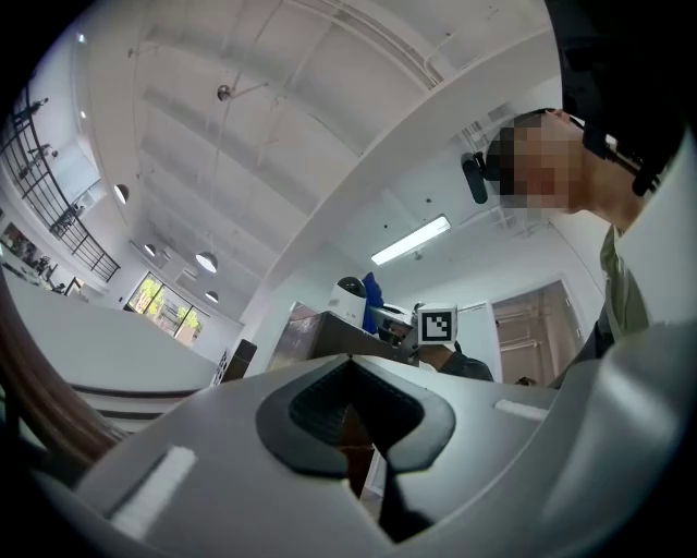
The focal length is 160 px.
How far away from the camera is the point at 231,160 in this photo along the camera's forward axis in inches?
87.35

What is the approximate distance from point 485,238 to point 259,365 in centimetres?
433.4

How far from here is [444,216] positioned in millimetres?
1636

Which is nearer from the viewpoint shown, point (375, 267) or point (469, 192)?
point (469, 192)

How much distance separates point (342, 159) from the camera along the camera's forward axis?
2080 millimetres

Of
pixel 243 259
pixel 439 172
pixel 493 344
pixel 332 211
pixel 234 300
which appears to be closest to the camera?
pixel 332 211

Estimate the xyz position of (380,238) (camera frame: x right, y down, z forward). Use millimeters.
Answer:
(615, -776, 3119)

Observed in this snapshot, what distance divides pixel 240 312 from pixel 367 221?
5958 mm

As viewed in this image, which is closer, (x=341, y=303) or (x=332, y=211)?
(x=341, y=303)

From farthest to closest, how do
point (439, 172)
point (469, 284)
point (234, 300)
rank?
point (234, 300) → point (469, 284) → point (439, 172)

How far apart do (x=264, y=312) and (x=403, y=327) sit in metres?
3.012

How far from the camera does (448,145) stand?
5.168ft

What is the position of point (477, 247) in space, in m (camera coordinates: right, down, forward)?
(2.186, -0.510, 2.361)

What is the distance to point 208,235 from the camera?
150.84 inches

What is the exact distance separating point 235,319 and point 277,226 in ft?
15.788

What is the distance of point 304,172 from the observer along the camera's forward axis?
2335 mm

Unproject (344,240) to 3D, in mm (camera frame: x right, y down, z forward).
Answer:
(-91, -792, 3402)

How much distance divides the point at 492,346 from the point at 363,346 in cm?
222.5

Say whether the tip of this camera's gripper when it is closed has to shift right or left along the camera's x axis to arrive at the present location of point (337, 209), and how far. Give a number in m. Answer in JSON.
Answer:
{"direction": "left", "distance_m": 0.088}

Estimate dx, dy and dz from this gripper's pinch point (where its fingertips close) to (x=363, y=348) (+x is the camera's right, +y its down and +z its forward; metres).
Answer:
(0.011, 0.043, 0.104)

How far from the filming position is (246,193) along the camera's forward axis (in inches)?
108.67

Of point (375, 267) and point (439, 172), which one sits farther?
point (375, 267)

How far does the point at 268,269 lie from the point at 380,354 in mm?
5118

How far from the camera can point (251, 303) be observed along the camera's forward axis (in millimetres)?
3238

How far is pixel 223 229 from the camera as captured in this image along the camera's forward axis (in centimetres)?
364.6

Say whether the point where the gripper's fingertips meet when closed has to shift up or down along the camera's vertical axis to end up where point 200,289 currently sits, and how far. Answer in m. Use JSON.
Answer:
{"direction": "down", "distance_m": 0.390}

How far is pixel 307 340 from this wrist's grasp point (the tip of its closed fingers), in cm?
8.5
